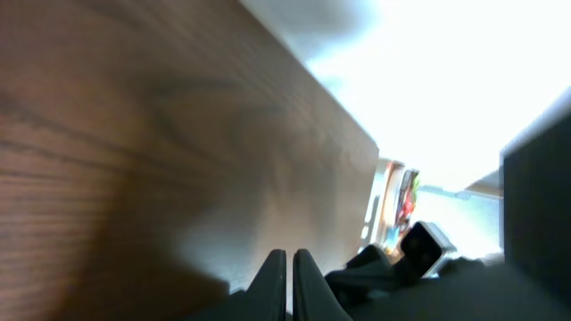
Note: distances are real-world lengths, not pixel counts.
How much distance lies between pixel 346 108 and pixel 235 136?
0.339 meters

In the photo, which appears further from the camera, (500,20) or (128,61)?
(500,20)

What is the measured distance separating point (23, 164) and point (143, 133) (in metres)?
0.065

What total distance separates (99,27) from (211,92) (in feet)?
0.308

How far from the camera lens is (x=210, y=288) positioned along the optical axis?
0.284 m

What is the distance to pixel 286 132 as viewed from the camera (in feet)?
1.199

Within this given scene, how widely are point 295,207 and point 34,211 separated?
1.065ft

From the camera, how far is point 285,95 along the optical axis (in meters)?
0.348

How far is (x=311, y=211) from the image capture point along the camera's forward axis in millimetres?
497

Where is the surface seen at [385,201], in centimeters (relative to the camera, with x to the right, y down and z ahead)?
(40.4, 16.9, 119.6)

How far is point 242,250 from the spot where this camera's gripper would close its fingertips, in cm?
24.2

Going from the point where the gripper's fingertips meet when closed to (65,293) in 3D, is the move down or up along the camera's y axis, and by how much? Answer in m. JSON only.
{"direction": "down", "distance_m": 0.042}

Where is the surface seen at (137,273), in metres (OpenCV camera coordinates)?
(-0.107, 0.080, 0.205)

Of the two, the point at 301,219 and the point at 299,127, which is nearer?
the point at 299,127

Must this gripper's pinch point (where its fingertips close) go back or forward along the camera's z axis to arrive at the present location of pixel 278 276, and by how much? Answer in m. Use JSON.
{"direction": "back", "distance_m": 0.020}

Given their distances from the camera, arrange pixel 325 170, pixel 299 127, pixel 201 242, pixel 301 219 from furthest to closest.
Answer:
pixel 325 170, pixel 301 219, pixel 299 127, pixel 201 242

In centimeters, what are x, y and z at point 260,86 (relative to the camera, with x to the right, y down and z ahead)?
(-2.8, -7.6, 29.9)

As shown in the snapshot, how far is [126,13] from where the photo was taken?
0.544 ft

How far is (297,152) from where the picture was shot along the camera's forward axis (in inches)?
15.96

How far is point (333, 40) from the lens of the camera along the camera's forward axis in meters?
0.323

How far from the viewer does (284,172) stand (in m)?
0.380

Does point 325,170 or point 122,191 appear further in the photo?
point 325,170

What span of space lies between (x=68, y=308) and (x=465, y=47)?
41.3 cm

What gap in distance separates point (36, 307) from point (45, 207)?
0.179 feet

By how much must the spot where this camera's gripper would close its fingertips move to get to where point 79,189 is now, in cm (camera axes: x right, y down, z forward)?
(-11.6, -1.8, 6.6)

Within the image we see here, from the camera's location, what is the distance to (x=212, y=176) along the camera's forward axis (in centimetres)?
25.8

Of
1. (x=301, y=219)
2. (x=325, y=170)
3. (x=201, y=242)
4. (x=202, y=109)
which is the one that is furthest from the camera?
(x=325, y=170)
